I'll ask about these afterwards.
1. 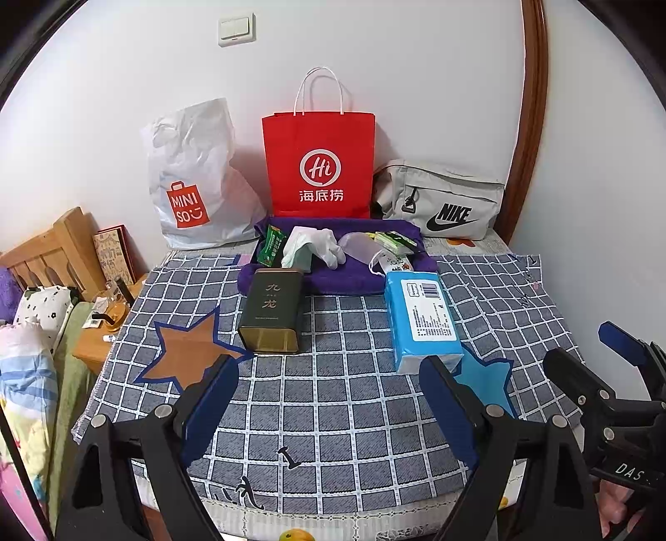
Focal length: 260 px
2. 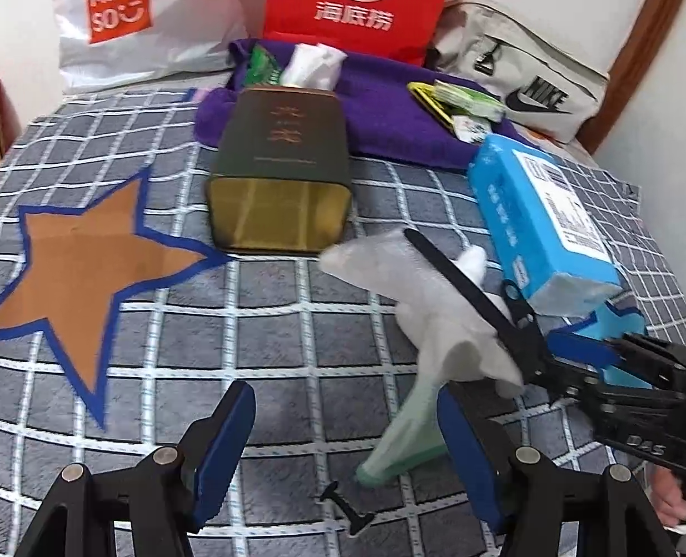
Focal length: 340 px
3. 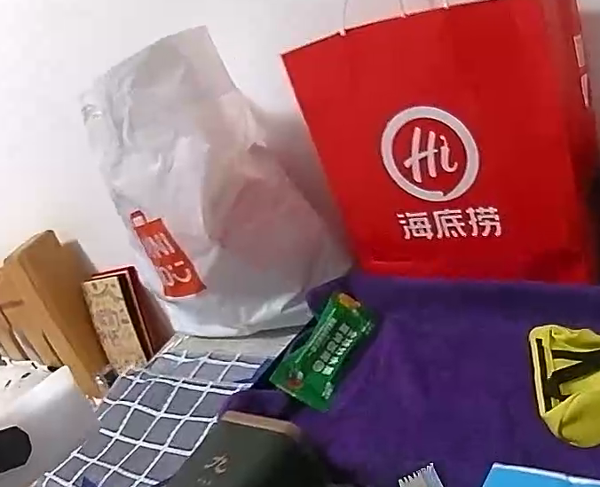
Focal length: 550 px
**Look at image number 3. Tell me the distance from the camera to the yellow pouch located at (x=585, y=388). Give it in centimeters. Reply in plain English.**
It's about 32.6 cm away.

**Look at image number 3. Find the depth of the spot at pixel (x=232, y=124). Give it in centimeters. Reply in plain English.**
Close to 51.6 cm.

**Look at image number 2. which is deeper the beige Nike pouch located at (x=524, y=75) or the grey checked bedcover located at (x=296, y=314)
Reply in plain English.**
That's the beige Nike pouch.

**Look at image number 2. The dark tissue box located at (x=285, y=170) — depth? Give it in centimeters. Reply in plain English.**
The dark tissue box located at (x=285, y=170) sits about 17.0 cm away.

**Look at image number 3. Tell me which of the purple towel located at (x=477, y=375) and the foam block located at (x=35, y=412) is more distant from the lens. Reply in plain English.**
I think the purple towel.

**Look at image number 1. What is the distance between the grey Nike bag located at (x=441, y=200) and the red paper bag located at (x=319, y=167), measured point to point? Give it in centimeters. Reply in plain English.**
Approximately 28.9 cm.

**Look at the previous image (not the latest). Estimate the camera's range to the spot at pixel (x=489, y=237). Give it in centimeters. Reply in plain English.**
It's about 27.3 cm away.

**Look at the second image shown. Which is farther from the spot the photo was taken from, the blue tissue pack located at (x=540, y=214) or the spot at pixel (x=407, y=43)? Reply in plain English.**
I'd go with the spot at pixel (x=407, y=43).

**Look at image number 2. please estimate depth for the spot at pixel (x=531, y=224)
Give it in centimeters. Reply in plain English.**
Looks like 21.4 cm.

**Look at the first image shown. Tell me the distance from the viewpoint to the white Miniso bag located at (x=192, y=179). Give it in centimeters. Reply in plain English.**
40.2 cm from the camera.

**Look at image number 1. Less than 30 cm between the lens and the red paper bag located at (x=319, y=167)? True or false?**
false

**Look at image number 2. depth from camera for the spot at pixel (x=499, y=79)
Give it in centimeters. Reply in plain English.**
Depth: 40.9 cm.

